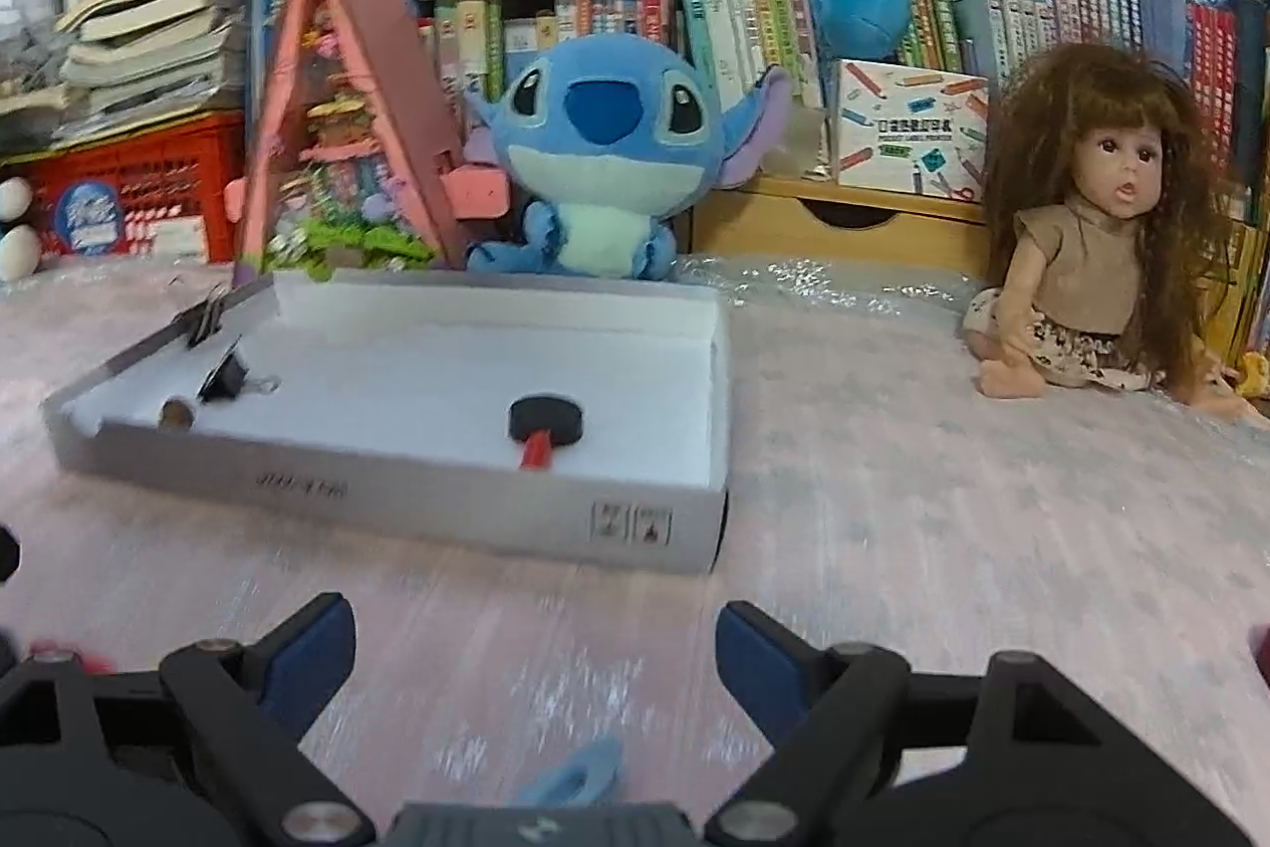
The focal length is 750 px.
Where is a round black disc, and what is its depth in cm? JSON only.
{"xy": [531, 415], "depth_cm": 33.4}
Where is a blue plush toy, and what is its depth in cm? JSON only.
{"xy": [609, 129], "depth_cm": 42.0}
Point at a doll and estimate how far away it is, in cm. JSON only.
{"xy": [1105, 220], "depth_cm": 36.6}
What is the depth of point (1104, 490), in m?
0.286
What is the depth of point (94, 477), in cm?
30.1
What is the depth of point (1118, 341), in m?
0.384
